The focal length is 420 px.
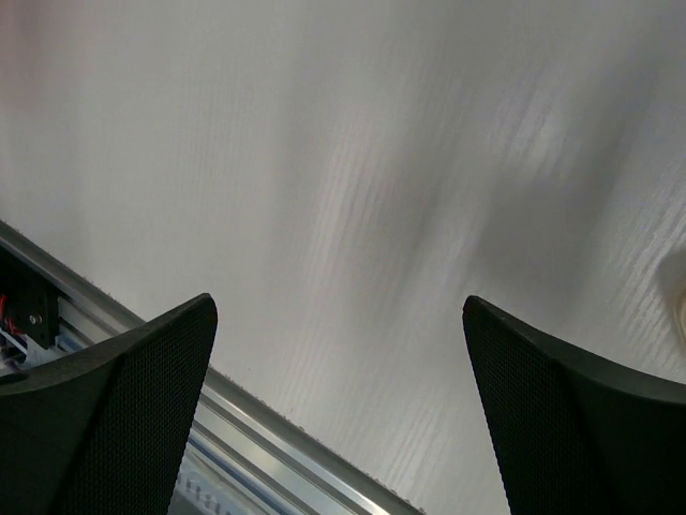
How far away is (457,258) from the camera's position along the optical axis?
0.187 m

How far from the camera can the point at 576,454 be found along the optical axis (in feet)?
0.254

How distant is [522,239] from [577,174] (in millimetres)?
32

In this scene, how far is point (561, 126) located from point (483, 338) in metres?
0.087

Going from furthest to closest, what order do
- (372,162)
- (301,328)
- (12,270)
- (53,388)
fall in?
(12,270)
(301,328)
(372,162)
(53,388)

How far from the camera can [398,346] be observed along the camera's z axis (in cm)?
21.4

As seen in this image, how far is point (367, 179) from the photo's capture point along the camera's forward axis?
19.9 centimetres

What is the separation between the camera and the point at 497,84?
162 millimetres

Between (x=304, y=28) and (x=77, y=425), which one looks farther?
(x=304, y=28)

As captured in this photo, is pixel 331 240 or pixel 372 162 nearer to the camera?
pixel 372 162

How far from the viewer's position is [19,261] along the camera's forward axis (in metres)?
0.379

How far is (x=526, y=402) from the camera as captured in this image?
9.9 cm

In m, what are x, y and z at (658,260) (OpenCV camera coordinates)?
(0.114, 0.001, 0.151)

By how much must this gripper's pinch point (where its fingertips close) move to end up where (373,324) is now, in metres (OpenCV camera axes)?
(0.018, 0.017, 0.068)

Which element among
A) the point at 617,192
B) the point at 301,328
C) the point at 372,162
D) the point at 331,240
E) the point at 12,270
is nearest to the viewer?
the point at 617,192

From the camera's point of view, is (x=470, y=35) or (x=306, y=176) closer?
(x=470, y=35)

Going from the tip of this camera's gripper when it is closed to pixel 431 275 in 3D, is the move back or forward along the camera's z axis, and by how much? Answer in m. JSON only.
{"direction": "forward", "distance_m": 0.046}

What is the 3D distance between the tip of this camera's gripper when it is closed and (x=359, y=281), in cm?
6.7

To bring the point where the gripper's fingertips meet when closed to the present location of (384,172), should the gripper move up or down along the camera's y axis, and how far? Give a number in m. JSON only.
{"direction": "up", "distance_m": 0.057}

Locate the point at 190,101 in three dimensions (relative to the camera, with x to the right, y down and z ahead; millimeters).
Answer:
(-90, -91, 243)

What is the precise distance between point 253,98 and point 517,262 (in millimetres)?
154

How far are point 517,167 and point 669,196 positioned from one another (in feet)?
0.169

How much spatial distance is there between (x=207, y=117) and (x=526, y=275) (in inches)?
7.43

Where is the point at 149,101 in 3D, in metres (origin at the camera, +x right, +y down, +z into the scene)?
(-0.121, -0.097, 0.259)

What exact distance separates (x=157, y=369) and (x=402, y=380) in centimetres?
14.2

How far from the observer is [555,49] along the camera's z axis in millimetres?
150

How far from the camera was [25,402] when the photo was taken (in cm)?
6.2
